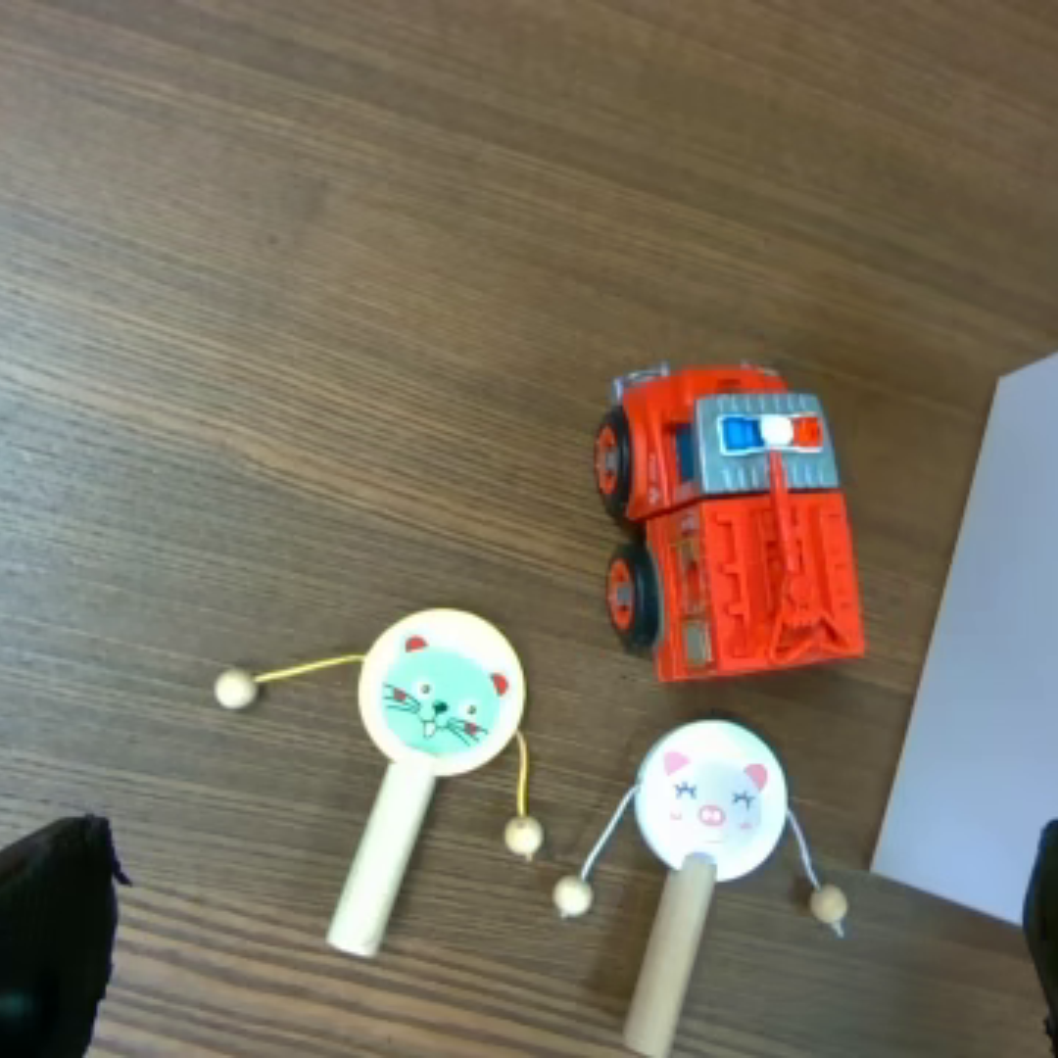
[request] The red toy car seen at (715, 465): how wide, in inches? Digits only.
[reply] 2.4
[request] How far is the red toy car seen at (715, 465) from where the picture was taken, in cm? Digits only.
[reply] 25.8
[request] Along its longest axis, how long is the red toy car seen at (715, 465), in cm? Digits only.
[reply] 8.9
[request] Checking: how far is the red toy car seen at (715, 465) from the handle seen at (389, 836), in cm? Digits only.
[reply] 14.0
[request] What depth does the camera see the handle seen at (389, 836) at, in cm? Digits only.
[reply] 27.4
